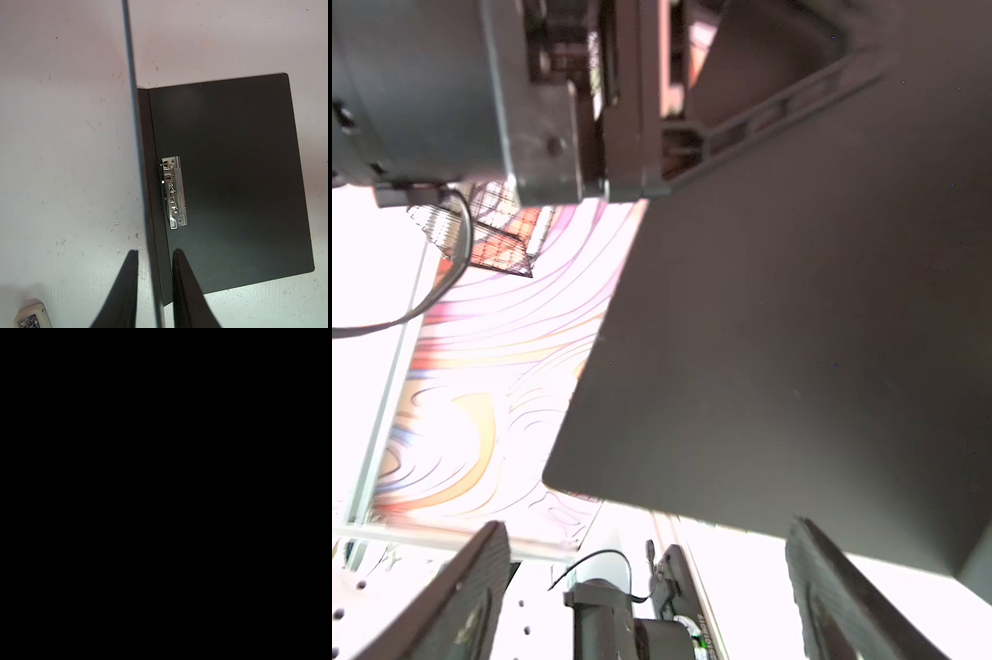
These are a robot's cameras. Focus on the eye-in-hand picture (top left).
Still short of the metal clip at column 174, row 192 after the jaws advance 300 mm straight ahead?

no

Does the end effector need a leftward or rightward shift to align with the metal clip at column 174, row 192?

right

